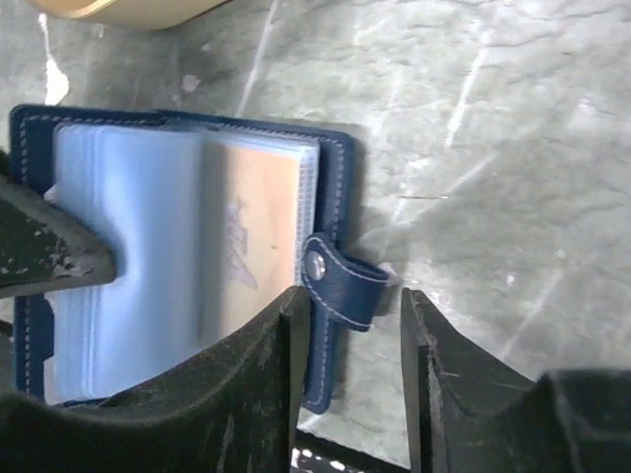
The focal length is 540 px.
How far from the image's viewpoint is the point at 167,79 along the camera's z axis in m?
0.22

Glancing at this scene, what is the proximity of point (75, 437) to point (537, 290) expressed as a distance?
0.14 m

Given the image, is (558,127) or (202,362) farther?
(558,127)

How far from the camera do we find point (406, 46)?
16.7cm

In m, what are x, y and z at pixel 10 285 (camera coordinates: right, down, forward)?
(-0.094, 0.015, 0.177)

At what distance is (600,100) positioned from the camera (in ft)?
0.46

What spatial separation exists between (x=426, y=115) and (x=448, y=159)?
0.052 feet

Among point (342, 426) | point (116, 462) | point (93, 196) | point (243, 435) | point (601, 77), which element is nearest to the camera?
point (116, 462)

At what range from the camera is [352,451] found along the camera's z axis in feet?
0.69

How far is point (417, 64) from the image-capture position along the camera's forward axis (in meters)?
0.17

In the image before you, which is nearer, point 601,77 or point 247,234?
point 601,77

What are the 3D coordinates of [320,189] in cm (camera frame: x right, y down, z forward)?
(0.2, -1.6, 18.7)

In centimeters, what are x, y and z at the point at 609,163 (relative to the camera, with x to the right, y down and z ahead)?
(8.2, -2.0, 14.2)

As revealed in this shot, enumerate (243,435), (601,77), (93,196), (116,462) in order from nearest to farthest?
(116,462) → (243,435) → (601,77) → (93,196)

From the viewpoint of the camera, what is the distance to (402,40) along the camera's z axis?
0.548ft

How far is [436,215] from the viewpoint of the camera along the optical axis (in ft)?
0.57

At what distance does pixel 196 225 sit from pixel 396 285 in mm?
75

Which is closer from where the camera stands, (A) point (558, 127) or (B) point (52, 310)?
(A) point (558, 127)

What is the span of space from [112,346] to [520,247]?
13.9 centimetres

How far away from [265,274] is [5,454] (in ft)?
0.52

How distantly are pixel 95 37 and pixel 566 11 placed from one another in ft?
0.62

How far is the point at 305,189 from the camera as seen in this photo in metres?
0.18

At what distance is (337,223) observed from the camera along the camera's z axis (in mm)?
187
